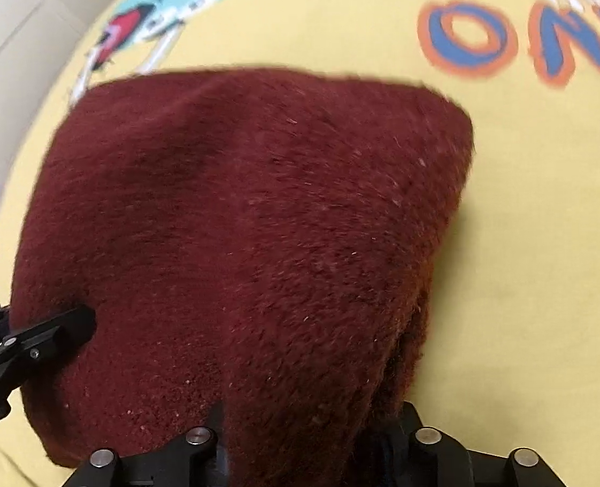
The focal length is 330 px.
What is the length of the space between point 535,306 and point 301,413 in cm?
12.7

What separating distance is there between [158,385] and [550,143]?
23.3cm

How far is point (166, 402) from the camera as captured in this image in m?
0.11

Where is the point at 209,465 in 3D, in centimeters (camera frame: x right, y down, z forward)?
(-2.4, 5.5, 6.8)

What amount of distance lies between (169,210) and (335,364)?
0.09m

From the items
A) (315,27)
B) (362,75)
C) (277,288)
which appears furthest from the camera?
(315,27)

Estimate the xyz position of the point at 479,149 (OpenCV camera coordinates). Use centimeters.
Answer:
(9.9, -5.5, 16.1)

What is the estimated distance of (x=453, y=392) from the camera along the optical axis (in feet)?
0.42

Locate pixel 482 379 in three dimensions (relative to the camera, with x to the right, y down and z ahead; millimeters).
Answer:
(83, 60, 125)

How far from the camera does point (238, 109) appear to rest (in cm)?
11.8

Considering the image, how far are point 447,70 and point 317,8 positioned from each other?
15.4 centimetres

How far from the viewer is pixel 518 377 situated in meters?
0.12

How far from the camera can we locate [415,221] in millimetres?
81

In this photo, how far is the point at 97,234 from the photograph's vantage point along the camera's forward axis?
127 mm

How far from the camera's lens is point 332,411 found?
69 millimetres

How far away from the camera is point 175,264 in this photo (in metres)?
0.12

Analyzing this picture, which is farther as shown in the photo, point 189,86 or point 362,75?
point 362,75

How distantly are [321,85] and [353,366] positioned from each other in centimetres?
9.5

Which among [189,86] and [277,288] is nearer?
[277,288]

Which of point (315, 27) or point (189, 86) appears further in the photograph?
point (315, 27)

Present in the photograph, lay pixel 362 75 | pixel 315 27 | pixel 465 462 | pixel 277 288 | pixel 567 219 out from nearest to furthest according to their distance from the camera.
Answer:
pixel 465 462
pixel 277 288
pixel 567 219
pixel 362 75
pixel 315 27

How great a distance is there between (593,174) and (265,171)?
0.592ft

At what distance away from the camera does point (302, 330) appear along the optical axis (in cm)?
7.4
